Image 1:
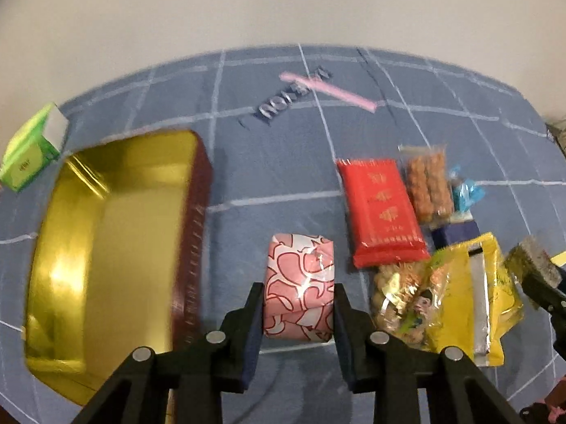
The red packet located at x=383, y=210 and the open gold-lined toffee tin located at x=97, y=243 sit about 27.3 centimetres from each other.
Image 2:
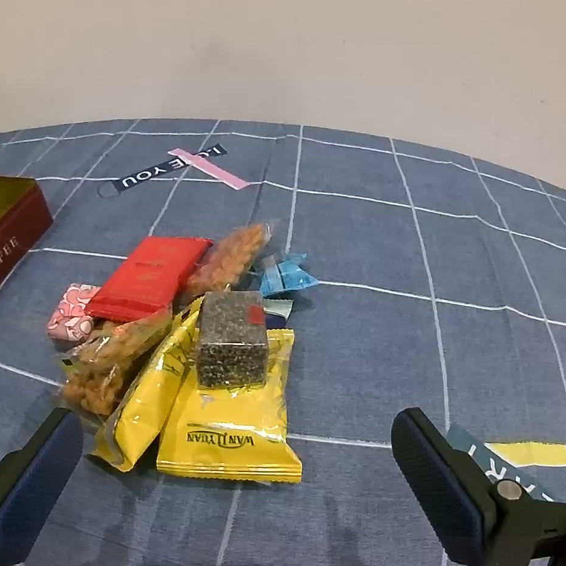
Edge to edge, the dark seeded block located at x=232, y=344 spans 3.5 centimetres.
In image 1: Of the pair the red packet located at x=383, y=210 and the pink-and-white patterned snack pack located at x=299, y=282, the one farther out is the red packet.
